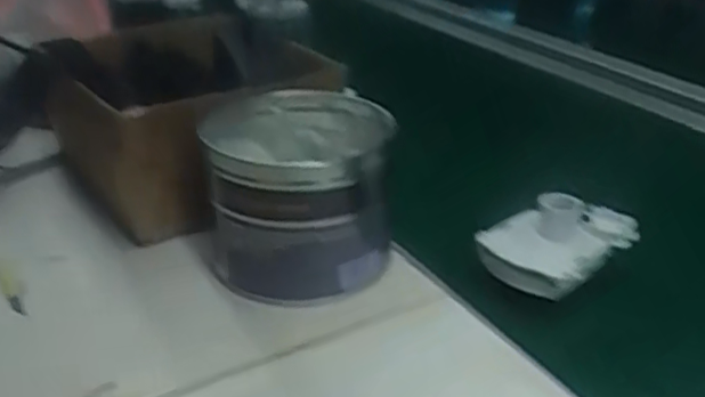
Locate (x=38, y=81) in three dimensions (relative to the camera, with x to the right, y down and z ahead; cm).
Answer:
(-25.6, -9.5, 58.0)

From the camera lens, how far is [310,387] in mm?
391

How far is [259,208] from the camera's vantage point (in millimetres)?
428

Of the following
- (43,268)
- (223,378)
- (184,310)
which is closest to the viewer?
(223,378)

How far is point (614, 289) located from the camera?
0.480m

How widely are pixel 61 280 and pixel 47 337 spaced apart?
57 mm

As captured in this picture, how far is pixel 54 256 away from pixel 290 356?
209mm

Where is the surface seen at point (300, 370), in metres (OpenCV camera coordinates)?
(-0.030, 0.098, 0.408)

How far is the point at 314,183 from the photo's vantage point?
0.421m

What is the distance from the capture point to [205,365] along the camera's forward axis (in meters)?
0.407

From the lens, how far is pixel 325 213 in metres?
0.435

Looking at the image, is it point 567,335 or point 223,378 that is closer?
point 223,378

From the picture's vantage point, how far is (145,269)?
0.504 metres

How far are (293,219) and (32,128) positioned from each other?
0.366 meters

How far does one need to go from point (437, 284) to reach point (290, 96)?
17.4cm

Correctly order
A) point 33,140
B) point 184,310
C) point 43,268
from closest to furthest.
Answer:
point 184,310 < point 43,268 < point 33,140

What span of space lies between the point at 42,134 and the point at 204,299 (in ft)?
1.034

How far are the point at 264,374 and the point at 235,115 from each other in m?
0.206

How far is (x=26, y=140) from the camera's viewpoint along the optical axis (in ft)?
2.194

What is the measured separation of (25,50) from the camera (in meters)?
0.528

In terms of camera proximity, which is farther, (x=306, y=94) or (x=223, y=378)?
(x=306, y=94)

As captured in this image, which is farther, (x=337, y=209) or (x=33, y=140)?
(x=33, y=140)

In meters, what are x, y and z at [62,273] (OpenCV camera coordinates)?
(-0.203, 0.052, 0.496)
